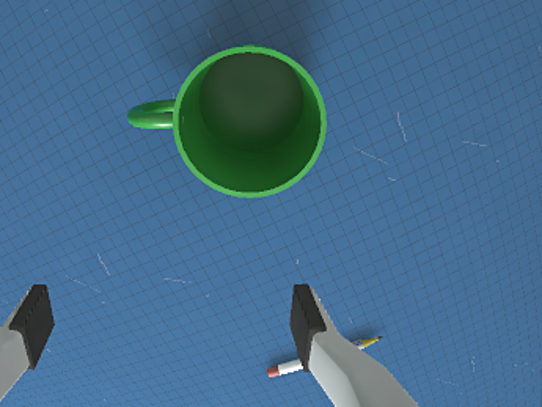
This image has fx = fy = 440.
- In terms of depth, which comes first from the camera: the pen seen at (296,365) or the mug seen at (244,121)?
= mug
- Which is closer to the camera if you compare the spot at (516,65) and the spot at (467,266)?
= spot at (516,65)
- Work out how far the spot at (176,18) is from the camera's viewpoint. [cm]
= 29.6
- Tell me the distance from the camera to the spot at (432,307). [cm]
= 39.3
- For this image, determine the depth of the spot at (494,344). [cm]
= 41.7
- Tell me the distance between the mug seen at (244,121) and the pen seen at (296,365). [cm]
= 23.2
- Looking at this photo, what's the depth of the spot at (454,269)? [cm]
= 38.0
